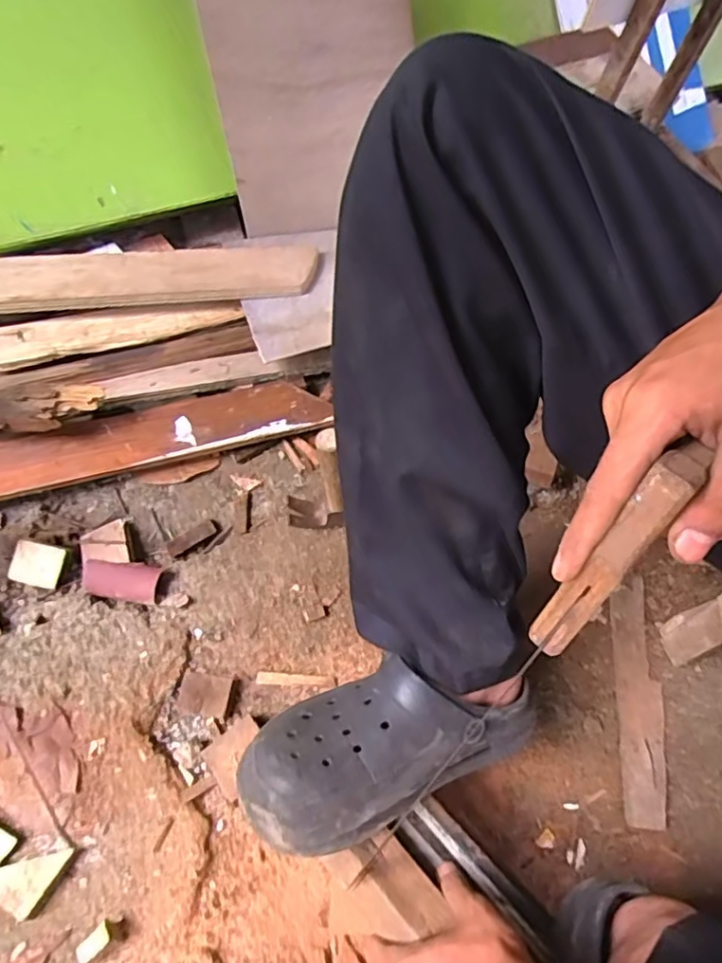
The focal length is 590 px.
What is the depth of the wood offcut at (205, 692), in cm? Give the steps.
Opposite edges: (177, 690), (231, 699)
Real span ≈ 6.0 cm
Span in pixels = sqrt((231 - 177)^2 + (699 - 690)^2) = 55 px
Depth = focal length * real span / span in pixels = 590 * 6.0 / 55 = 64.4 cm
